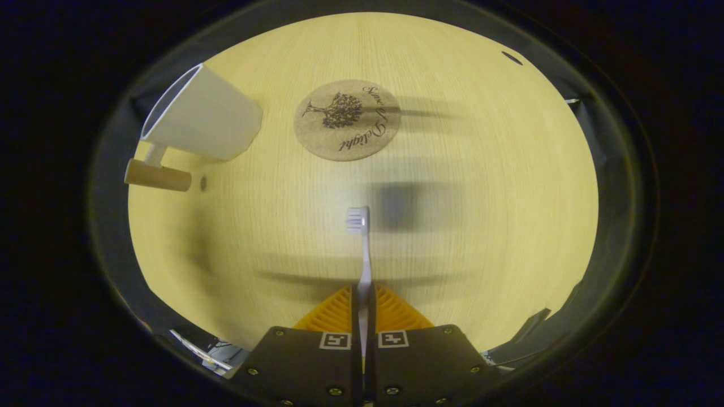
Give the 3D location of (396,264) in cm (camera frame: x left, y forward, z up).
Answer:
(-3.3, 15.0, -4.1)

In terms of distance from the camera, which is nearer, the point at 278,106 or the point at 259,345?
the point at 259,345

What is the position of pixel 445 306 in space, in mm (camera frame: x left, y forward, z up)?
(-87, 150, -95)

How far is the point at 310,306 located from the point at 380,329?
0.335 ft

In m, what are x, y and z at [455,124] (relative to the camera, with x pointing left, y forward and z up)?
(-0.092, 0.135, 0.102)

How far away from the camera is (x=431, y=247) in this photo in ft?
0.480

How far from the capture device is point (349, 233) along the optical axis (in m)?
0.151

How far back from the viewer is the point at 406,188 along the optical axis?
144 mm

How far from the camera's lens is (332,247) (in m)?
0.153

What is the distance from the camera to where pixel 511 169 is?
0.131 m

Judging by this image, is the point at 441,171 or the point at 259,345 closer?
the point at 259,345

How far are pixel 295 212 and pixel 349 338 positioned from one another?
0.119 meters

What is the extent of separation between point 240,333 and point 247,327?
34 mm

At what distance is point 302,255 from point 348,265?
0.135 feet

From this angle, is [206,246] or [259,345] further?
[206,246]

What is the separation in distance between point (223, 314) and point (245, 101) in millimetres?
289

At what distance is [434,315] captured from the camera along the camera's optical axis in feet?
0.499

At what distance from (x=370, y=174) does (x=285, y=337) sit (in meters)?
0.139

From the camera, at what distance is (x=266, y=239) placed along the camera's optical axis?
157mm

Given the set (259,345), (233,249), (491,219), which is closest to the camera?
(259,345)

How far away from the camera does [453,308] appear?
15.0 centimetres

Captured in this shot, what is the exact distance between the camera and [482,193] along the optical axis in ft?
0.453

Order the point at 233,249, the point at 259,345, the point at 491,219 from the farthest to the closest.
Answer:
the point at 233,249 → the point at 491,219 → the point at 259,345
